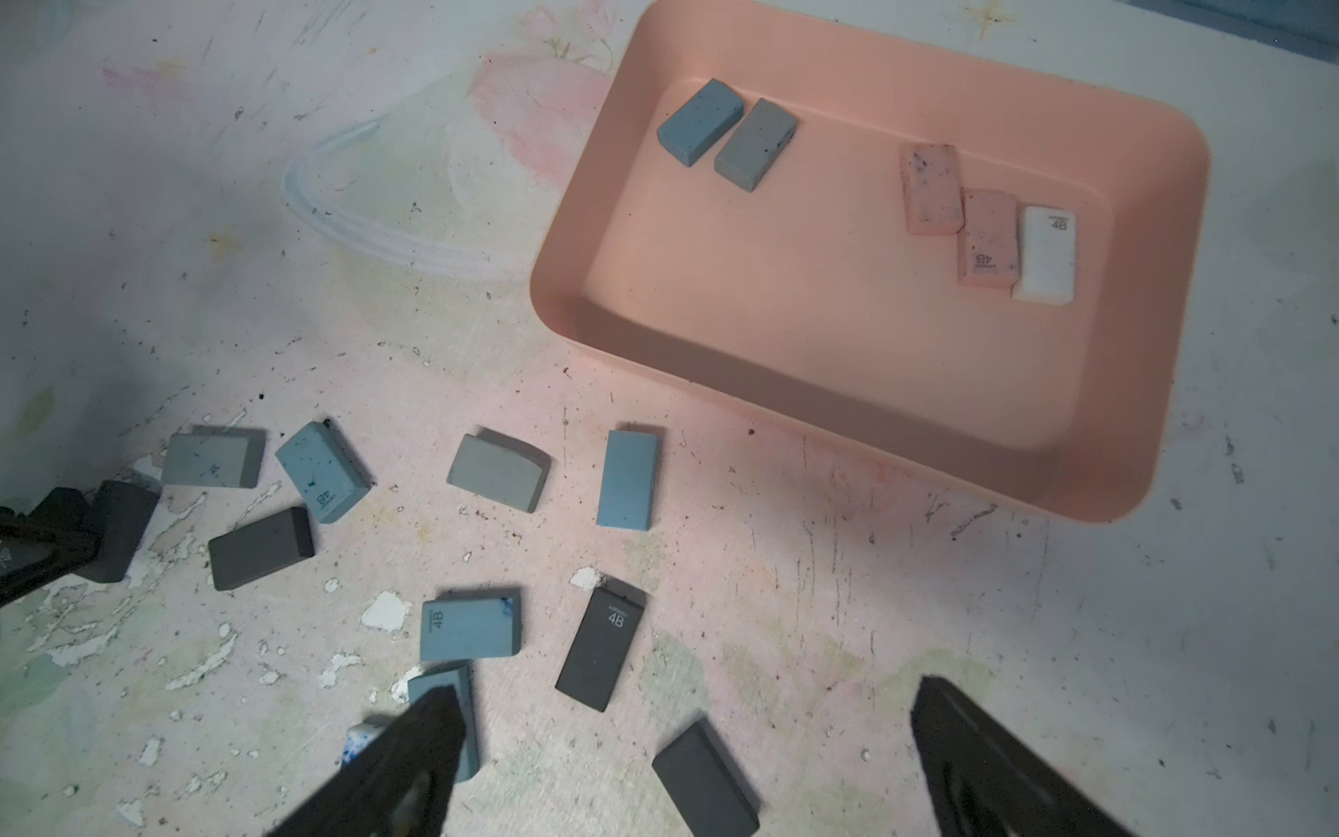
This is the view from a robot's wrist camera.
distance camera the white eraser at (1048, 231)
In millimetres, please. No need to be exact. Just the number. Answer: 242
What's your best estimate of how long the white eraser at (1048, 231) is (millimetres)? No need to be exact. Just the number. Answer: 48
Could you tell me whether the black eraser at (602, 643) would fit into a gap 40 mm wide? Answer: Yep.
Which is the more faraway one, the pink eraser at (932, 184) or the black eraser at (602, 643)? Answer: pink eraser
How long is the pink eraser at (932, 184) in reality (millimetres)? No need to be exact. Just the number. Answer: 48
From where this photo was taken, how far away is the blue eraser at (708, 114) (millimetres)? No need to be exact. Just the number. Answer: 266
